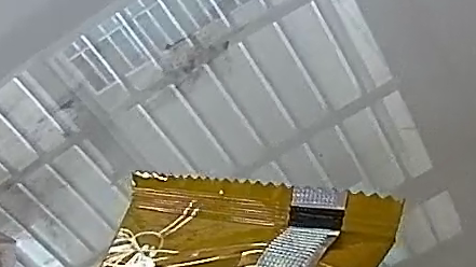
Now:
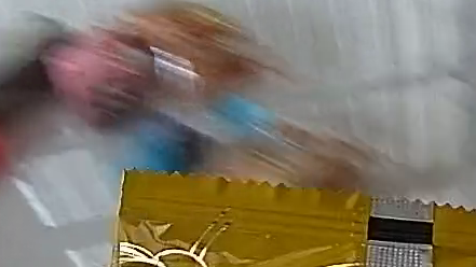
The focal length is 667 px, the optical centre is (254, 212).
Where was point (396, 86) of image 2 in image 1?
[33, 140]
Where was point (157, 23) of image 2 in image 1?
out of view
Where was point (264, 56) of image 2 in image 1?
out of view
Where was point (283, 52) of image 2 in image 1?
out of view
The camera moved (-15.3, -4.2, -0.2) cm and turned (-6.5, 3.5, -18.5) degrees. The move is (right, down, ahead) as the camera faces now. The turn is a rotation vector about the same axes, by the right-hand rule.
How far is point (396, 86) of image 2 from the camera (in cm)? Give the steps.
In image 1: (33, 140)
Lens distortion: too large to triangulate
Depth ≈ 27.1 cm
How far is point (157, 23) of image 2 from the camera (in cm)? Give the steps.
In image 1: out of view, so can't triangulate
Depth ≈ 30.1 cm
